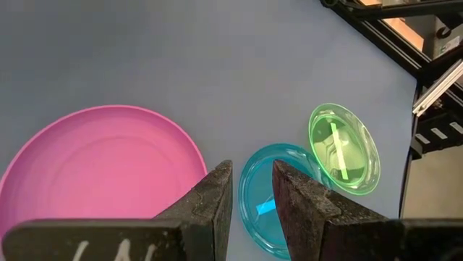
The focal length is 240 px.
[INFO] the blue plate near column 256, row 202 along-axis distance ahead of gripper (mm): 158
[INFO] the pink plate near column 110, row 164 lateral side vs the fingertips: left
[INFO] gripper-frame up/down to the blue plate near column 256, row 202 (mm): down 133
[INFO] left/right shift for the blue plate near column 256, row 202 (mm): right 19
